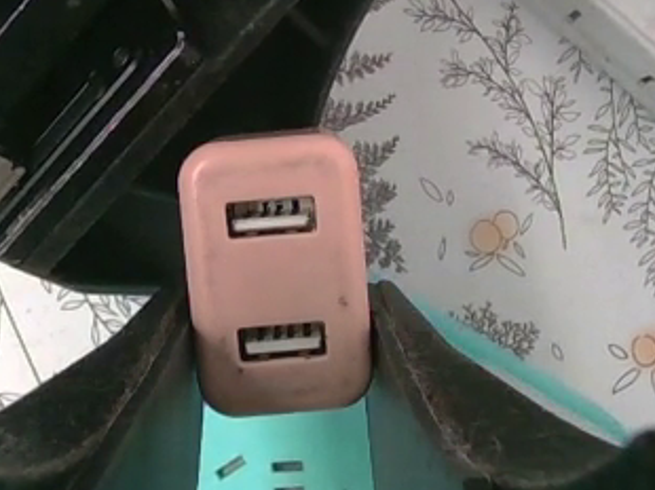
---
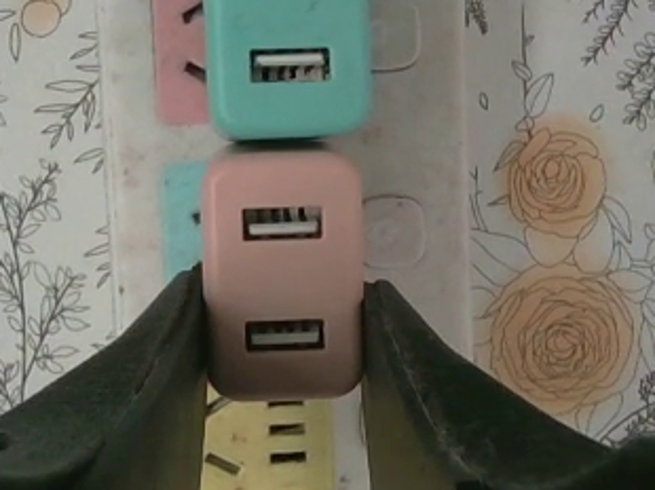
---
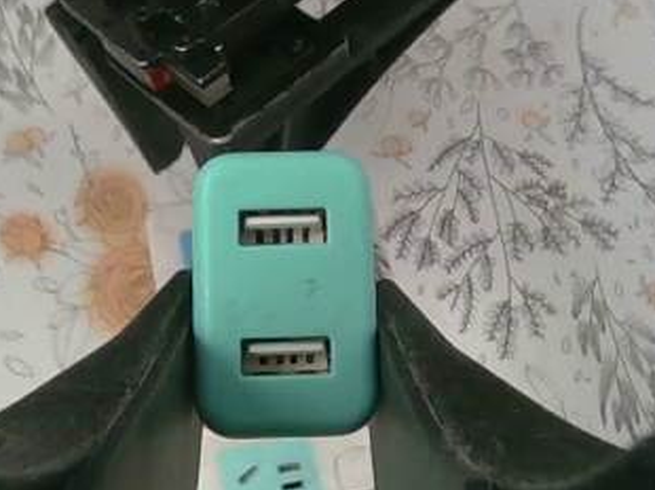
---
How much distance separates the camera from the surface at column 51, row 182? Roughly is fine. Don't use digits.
Thirty-six centimetres

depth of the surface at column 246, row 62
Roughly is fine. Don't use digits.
Twenty-four centimetres

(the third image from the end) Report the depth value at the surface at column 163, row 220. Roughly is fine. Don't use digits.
Sixteen centimetres

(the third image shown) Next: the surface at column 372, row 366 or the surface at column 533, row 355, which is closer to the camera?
The surface at column 372, row 366

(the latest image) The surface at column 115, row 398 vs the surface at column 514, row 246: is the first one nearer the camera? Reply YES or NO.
YES

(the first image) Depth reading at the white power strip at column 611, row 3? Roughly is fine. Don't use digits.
Twenty-three centimetres

